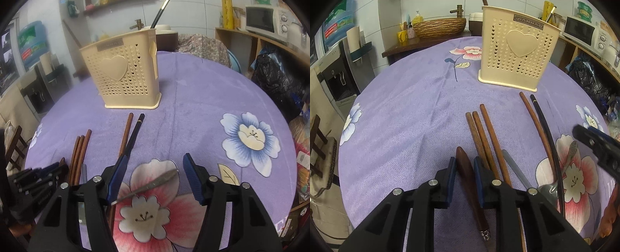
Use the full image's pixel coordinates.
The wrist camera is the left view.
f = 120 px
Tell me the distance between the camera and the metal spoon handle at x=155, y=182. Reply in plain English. Approximately 14.1 cm.
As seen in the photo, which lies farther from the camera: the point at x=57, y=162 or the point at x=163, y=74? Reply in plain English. The point at x=163, y=74 is further away.
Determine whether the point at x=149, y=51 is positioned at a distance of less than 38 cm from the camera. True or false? true
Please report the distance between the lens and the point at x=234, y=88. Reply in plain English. It's roughly 26.2 cm from the lens.
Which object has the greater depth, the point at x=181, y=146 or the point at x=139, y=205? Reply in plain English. The point at x=181, y=146 is the more distant one.
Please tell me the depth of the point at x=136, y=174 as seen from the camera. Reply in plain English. About 15.1 cm.
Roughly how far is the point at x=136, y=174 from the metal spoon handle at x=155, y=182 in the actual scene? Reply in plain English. It comes to 2.9 cm.
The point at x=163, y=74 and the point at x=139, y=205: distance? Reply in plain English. That's roughly 35.2 cm.
